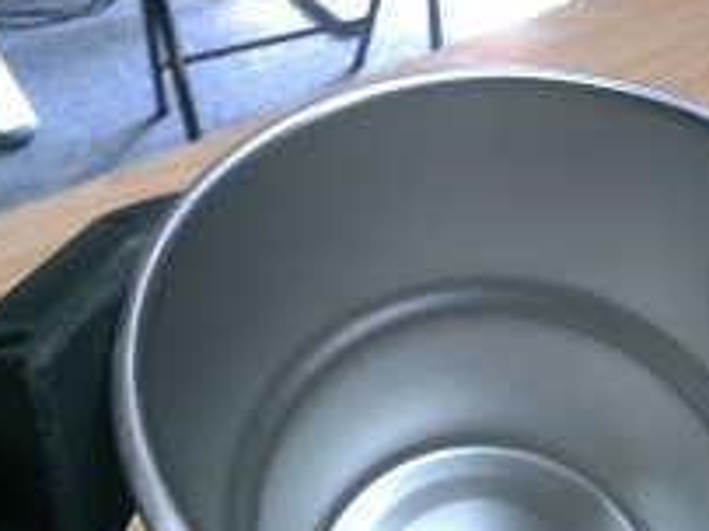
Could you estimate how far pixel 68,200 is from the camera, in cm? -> about 41.2cm
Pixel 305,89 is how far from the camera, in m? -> about 1.549m
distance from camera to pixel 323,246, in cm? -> about 9.3cm
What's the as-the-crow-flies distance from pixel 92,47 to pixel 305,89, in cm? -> about 52.8cm
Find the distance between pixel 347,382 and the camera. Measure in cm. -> about 10.2cm
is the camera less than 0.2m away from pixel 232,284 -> yes
